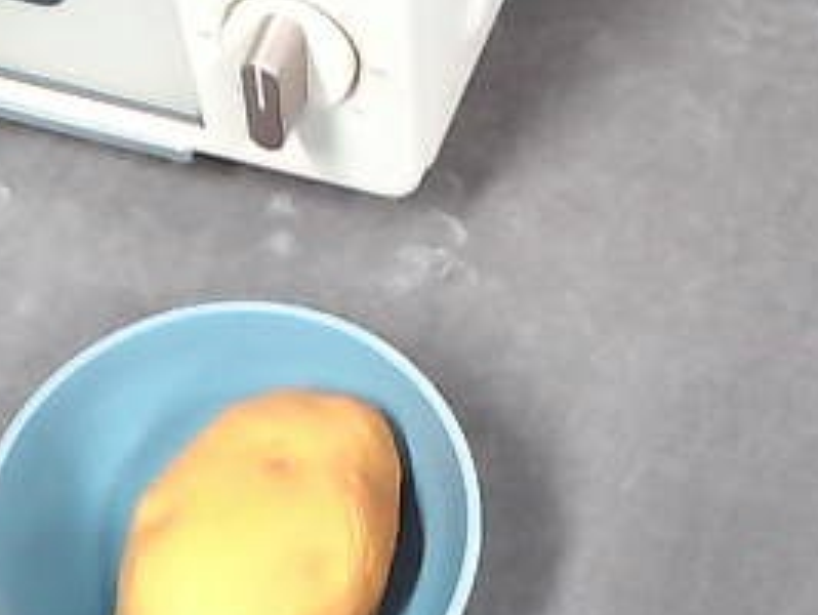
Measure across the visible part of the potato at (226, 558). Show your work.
Physical size ≈ 6.4 cm
Edge pixels: (127, 534), (384, 598)
Size in pixels = √((384 − 127)² + (598 − 534)²) = 265 px
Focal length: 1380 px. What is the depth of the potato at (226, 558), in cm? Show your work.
Depth = focal length × physical size ÷ size in pixels = 1380 × 6.4 ÷ 265 = 33.3 cm
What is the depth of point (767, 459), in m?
0.37
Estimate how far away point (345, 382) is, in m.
0.36
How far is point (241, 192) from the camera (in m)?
0.43
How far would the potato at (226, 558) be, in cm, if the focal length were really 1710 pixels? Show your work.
Depth = focal length × physical size ÷ size in pixels = 1710 × 6.4 ÷ 265 = 41.3 cm
